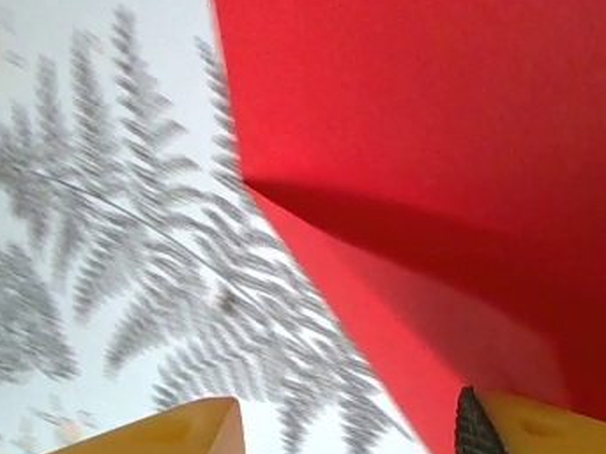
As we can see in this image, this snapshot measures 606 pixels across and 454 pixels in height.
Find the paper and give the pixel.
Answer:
(430, 22)

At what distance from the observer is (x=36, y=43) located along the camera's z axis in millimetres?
197

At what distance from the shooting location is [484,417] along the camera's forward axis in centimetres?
8.2

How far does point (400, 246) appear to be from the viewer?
4.61 inches

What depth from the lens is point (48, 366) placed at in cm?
22.6

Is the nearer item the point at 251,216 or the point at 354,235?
the point at 354,235

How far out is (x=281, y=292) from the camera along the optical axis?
0.156 meters

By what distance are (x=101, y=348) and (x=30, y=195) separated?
5.2cm

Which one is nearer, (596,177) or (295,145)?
(596,177)

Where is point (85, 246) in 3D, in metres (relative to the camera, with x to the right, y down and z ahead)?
(-0.061, 0.005, 0.201)

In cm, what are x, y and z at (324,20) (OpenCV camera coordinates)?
(0.4, -3.7, 12.0)

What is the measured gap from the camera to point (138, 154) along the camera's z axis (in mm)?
178

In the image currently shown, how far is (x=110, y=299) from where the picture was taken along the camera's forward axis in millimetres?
198

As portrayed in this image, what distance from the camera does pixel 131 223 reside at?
7.30 inches

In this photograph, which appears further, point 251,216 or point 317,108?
point 251,216

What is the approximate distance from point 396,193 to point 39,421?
0.562 ft

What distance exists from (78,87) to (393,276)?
11.3 centimetres

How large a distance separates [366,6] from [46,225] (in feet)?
0.449
